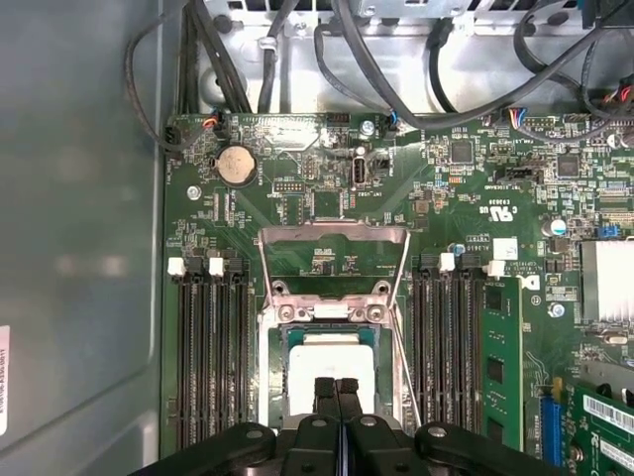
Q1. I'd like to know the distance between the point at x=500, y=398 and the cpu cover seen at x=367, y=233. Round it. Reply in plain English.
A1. The distance from the point at x=500, y=398 to the cpu cover seen at x=367, y=233 is 10 cm.

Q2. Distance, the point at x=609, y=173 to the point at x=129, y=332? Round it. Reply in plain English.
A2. The estimated distance from the point at x=129, y=332 to the point at x=609, y=173 is 26 cm.

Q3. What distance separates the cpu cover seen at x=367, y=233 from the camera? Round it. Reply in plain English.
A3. The cpu cover seen at x=367, y=233 has a depth from the camera of 21 cm.

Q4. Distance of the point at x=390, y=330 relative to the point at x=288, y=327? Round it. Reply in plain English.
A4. The real-world distance between the point at x=288, y=327 and the point at x=390, y=330 is approximately 5 cm.

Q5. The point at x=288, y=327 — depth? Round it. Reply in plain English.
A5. The estimated depth of the point at x=288, y=327 from the camera is 20 cm.

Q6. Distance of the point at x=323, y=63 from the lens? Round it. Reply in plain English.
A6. The camera is separated from the point at x=323, y=63 by 17 cm.

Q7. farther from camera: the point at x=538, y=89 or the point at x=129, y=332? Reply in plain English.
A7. Of the point at x=538, y=89 and the point at x=129, y=332, the one farther from the camera is the point at x=538, y=89.

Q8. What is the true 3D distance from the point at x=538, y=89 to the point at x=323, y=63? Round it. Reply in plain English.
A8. Between the point at x=538, y=89 and the point at x=323, y=63, the distance is 14 cm.

